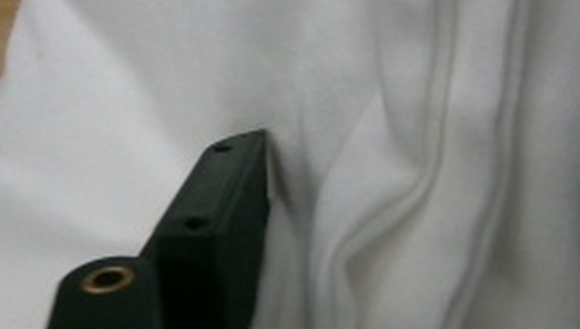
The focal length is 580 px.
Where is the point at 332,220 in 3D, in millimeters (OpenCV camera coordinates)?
(6, 8, 83)

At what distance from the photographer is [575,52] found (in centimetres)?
7.5

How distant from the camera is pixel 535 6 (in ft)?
0.251

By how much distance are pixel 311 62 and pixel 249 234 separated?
2.9 centimetres

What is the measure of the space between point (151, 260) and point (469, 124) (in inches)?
1.75

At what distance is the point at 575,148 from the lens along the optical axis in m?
0.073

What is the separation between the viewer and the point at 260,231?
93 millimetres

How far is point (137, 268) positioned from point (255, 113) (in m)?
0.040

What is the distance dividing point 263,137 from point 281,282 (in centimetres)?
2.4

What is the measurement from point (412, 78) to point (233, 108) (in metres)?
0.035

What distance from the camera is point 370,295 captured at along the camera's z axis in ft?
0.259

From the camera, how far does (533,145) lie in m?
0.074

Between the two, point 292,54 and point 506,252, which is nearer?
point 506,252

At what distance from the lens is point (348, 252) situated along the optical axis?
3.16 inches

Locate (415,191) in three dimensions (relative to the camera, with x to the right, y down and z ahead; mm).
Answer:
(17, 4, 78)

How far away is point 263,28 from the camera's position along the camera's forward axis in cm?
9.8

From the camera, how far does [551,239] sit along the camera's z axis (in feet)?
0.236

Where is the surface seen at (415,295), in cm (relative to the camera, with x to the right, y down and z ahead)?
(1.6, 1.7, 7.5)

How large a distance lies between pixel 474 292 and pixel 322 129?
34 millimetres
